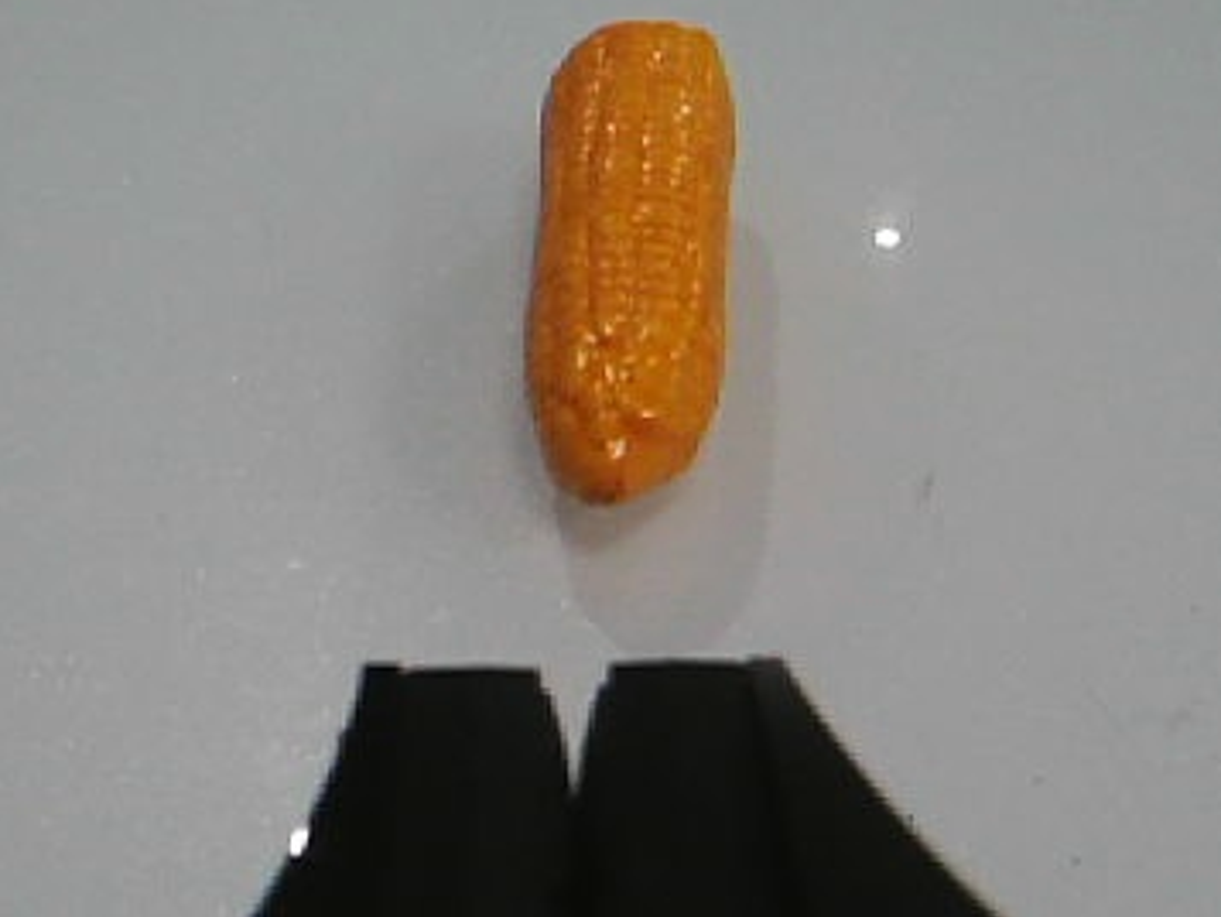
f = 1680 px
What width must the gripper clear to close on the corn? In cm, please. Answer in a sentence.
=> I'd put it at 3.6 centimetres.
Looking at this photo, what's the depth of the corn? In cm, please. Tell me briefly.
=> Depth: 31.0 centimetres.
